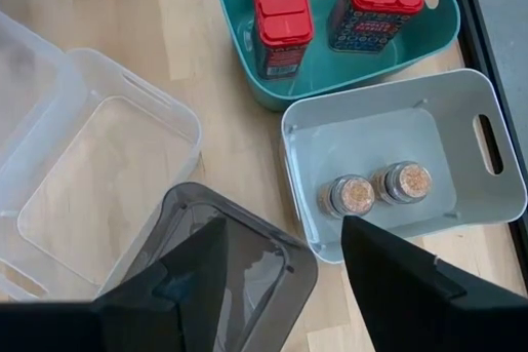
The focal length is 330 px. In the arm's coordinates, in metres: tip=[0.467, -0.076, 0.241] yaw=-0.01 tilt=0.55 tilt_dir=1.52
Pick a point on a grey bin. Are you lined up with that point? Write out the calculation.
Grey bin: at (469, 104)
Where the gripper would land: (255, 237)
Gap right in the image ≈ 0.203 m
Gap up in the image ≈ 0.127 m
Image right, in the arm's axes = (cos(yaw), sin(yaw)) = (cos(-0.01), sin(-0.01)) = (1.000, -0.010)
Image up, in the arm's axes = (-sin(yaw), cos(yaw)) = (0.010, 1.000)
Move = gap right × image right + gap up × image up = 0.203 × (1.000, -0.010) + 0.127 × (0.010, 1.000) = (0.204, 0.125) m
Target = tip + move = (0.467, -0.076) + (0.204, 0.125) = (0.671, 0.049) m
Distance to move = √(0.204² + 0.125²) = 0.239 m
Lined up (within 0.02 m)? 0.239 ≥ 0.02, so no
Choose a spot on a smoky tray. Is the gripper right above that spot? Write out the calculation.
Smoky tray: at (265, 259)
Where the gripper would land: (255, 237)
Gap right in the image ≈ 0.010 m
Gap up in the image ≈ -0.022 m
Image right, in the arm's axes = (cos(yaw), sin(yaw)) = (cos(-0.01), sin(-0.01)) = (1.000, -0.010)
Image up, in the arm's axes = (-sin(yaw), cos(yaw)) = (0.010, 1.000)
Move = gap right × image right + gap up × image up = 0.010 × (1.000, -0.010) + (-0.022) × (0.010, 1.000) = (0.010, -0.022) m
Target = tip + move = (0.467, -0.076) + (0.010, -0.022) = (0.477, -0.098) m
Distance to move = √(0.010² + (-0.022)²) = 0.024 m
Lined up (within 0.02 m)? 0.024 ≥ 0.02, so no
